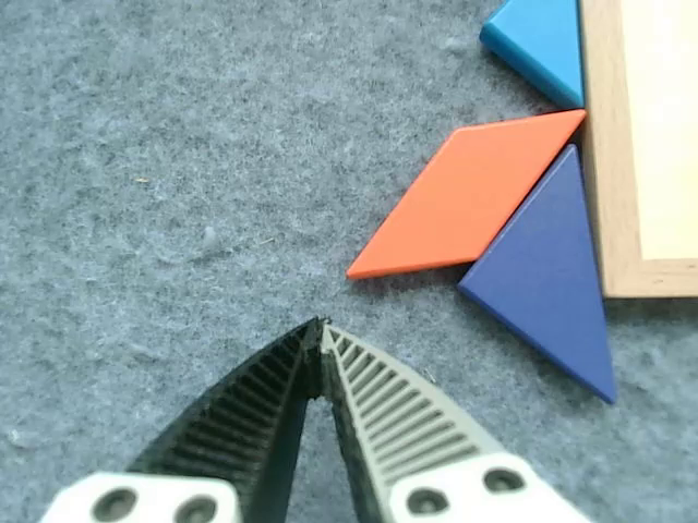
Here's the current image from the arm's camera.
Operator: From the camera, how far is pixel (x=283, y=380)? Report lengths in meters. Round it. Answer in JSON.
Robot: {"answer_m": 0.11}
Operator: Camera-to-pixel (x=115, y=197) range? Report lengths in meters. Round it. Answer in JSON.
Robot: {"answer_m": 0.15}
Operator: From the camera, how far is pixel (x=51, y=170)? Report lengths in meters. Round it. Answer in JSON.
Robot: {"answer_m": 0.15}
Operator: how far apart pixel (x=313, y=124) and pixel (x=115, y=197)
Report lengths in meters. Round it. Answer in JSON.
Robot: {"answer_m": 0.06}
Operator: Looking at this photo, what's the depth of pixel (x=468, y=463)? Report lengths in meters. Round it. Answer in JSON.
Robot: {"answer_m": 0.08}
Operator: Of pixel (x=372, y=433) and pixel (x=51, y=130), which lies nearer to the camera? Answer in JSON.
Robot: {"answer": "pixel (x=372, y=433)"}
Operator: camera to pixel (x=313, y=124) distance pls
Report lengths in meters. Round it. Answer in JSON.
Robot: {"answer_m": 0.14}
